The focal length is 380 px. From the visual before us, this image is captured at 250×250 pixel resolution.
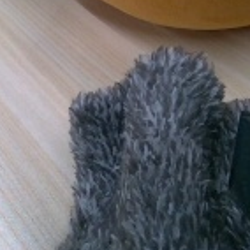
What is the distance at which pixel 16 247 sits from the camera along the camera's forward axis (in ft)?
0.446

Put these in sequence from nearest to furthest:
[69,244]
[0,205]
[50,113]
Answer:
[69,244]
[0,205]
[50,113]

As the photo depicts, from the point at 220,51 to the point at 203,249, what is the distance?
0.107 meters

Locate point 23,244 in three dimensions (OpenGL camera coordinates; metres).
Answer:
(-0.037, -0.043, -0.137)

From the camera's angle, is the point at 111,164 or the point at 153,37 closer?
the point at 111,164

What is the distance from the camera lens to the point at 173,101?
11.5cm

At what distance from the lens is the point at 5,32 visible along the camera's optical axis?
191 millimetres

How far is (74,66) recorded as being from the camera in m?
0.178

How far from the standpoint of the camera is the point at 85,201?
0.132m

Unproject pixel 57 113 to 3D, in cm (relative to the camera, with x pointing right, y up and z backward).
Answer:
(-3.0, 0.5, -16.5)

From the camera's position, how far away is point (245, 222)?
0.360 feet

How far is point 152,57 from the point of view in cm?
12.6

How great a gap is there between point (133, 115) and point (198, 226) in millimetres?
37

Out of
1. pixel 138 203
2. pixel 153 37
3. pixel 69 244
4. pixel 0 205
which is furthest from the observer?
pixel 153 37

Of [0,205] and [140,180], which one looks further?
[0,205]

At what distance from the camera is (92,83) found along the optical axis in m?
0.172

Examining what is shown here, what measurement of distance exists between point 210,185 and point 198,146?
0.038ft

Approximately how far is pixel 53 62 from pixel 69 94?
0.021 m

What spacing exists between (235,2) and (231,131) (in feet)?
0.179

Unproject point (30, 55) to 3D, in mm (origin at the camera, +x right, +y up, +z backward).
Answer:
(-46, 34, -182)

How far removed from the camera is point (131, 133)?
0.377 feet

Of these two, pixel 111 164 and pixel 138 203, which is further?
pixel 111 164

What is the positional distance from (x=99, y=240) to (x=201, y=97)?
5.3 cm
